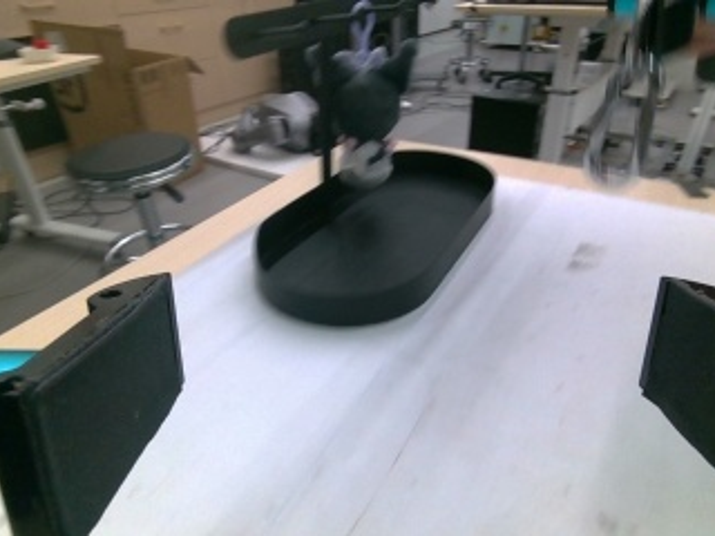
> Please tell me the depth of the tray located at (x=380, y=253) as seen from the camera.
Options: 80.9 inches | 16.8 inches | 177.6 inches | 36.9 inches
16.8 inches
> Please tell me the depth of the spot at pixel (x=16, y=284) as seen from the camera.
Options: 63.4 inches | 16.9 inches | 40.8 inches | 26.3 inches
63.4 inches
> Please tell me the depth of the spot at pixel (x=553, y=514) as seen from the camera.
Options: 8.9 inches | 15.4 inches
8.9 inches
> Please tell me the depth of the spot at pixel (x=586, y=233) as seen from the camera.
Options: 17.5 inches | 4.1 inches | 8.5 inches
17.5 inches
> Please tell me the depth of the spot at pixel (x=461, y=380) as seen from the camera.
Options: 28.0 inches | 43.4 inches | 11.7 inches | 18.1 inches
11.7 inches
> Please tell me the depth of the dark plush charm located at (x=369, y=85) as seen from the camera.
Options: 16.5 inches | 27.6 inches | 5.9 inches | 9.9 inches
16.5 inches
